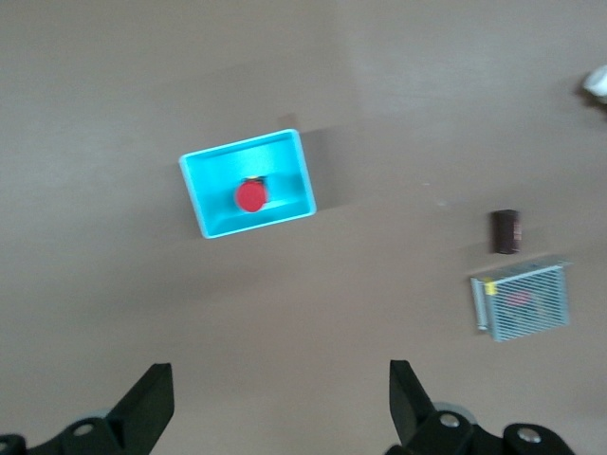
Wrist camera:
Estimate the red button at (251, 194)'s real width, not how big it looks in the image. (in centimeters)
3.8 cm.
How far does the white-capped fitting at (591, 84) lie from the point of view of this shot? (in centimeters)
47.8 cm.
What's the camera's distance to the red button at (251, 194)? (in centimeters)
44.5 cm.
Please give distance of the red button at (251, 194) from the white-capped fitting at (591, 84). (in centimeters)
46.4 cm.
